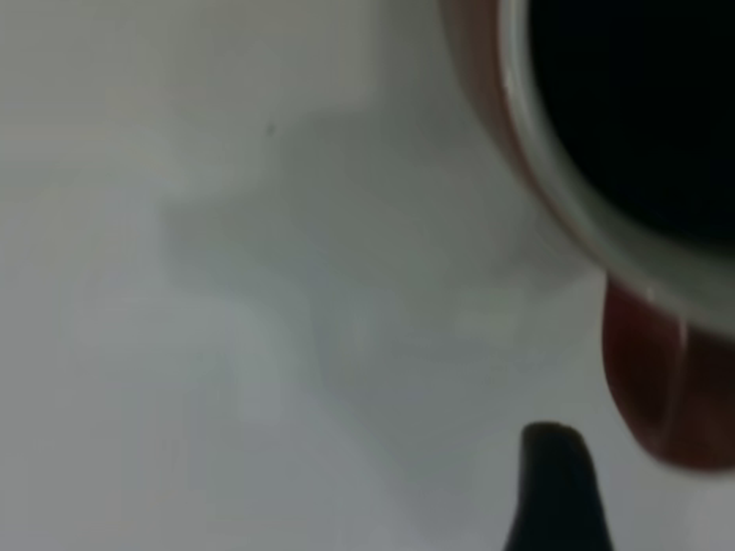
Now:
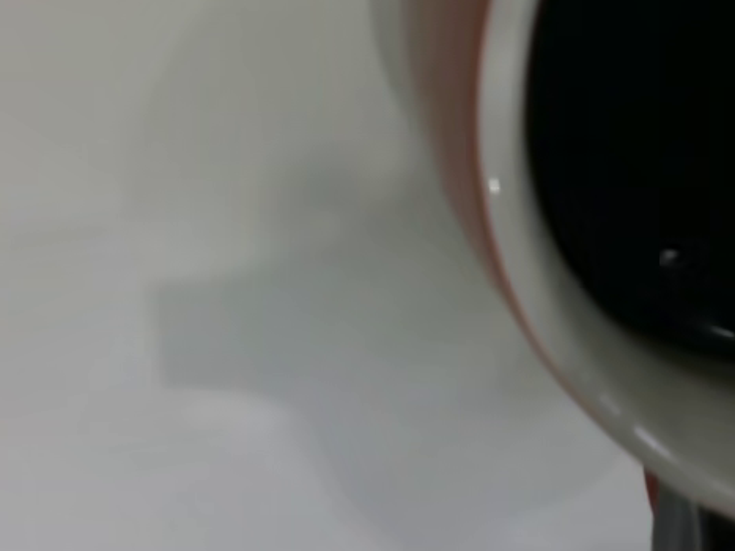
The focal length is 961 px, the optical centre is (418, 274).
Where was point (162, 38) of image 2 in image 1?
out of view
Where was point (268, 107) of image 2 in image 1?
out of view
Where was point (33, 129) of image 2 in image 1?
out of view
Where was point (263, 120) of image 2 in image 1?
out of view
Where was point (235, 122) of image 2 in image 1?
out of view
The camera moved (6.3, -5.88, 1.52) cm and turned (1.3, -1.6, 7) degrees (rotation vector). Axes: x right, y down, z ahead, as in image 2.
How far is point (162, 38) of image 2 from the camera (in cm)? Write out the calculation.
Match in image 1: out of view, so can't triangulate
Depth: about 16.3 cm
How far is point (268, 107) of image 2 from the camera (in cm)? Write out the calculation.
Match in image 1: out of view, so can't triangulate
Depth: about 16.7 cm
